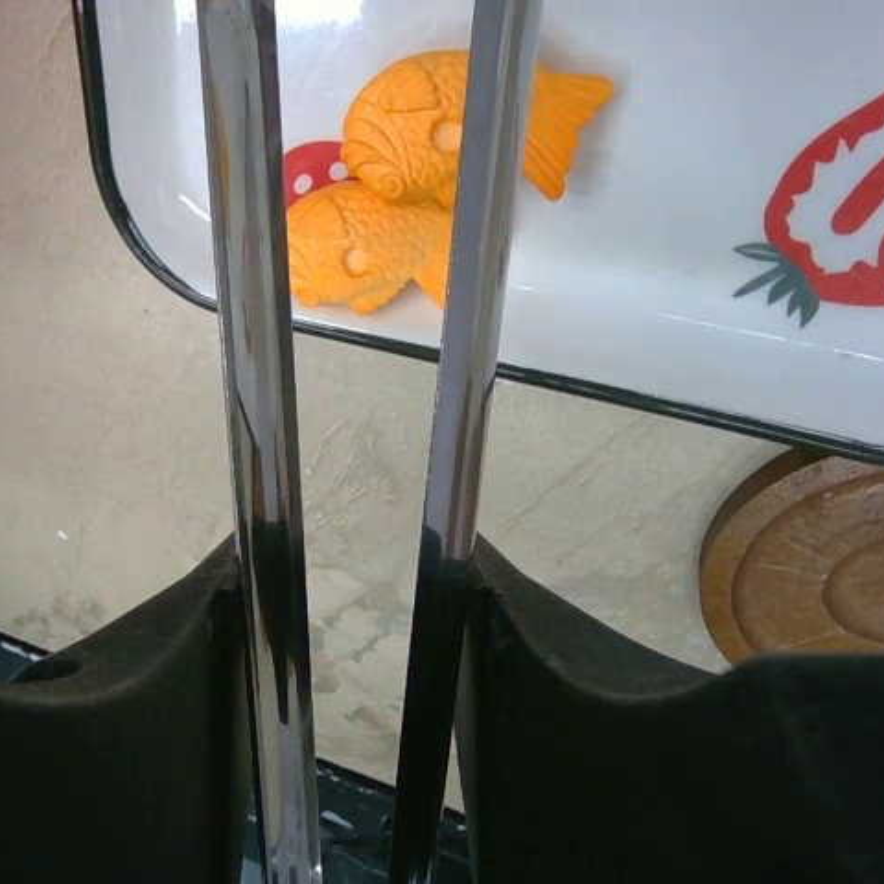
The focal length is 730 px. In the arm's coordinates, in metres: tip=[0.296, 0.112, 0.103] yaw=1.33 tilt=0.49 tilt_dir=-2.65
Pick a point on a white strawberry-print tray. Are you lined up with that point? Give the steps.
White strawberry-print tray: pixel (759, 157)
Going straight down, the gripper lands at: (455, 360)
Offset right in the picture ≈ 0.069 m
Offset up in the picture ≈ 0.063 m
Picture right, in the arm's axes = (cos(yaw), sin(yaw)) = (cos(1.33), sin(1.33)) = (0.238, 0.971)
Picture up, in the arm's axes = (-sin(yaw), cos(yaw)) = (-0.971, 0.238)
Move = offset right * picture right + offset up * picture up = 0.069 * (0.238, 0.971) + 0.063 * (-0.971, 0.238) = (-0.045, 0.082) m
Target = tip + move = (0.296, 0.112) + (-0.045, 0.082) = (0.251, 0.194) m
Length of the move = sqrt((-0.045)^2 + 0.082^2) = 0.094 m
Lined up (within 0.02 m)? 0.094 >= 0.02, so no
